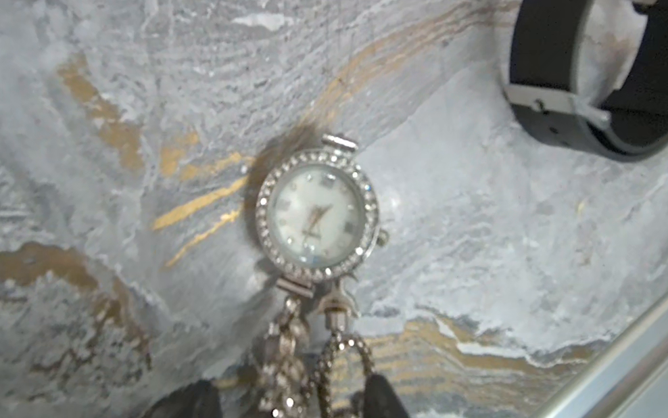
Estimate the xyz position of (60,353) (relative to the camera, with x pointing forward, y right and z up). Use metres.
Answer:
(0.086, -0.052, -0.025)

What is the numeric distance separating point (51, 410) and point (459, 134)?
108mm

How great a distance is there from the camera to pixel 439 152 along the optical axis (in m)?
0.120

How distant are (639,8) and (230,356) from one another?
5.81 inches

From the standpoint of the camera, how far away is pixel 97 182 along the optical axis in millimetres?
84

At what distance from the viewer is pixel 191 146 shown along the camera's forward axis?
91mm

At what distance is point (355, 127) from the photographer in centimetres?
10.8

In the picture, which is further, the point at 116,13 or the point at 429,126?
the point at 429,126

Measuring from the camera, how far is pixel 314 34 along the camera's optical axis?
100 millimetres

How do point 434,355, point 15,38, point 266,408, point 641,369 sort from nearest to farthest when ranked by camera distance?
point 15,38 → point 266,408 → point 434,355 → point 641,369

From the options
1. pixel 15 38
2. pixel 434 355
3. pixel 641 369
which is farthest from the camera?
pixel 641 369

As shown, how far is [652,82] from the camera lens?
13.6 centimetres

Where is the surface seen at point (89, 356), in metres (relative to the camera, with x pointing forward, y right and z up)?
(0.088, -0.047, -0.026)

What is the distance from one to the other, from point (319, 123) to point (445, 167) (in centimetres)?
3.8

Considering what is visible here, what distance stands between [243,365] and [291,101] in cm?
5.5

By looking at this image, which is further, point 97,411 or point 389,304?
point 389,304

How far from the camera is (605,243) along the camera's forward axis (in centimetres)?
15.3

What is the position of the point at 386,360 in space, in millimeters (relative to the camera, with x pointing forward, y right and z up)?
(120, 12, -34)

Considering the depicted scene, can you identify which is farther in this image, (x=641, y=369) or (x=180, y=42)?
(x=641, y=369)

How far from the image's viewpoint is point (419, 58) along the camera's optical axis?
11.4cm

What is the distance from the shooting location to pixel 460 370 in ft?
0.432

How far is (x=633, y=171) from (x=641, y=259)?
0.089ft
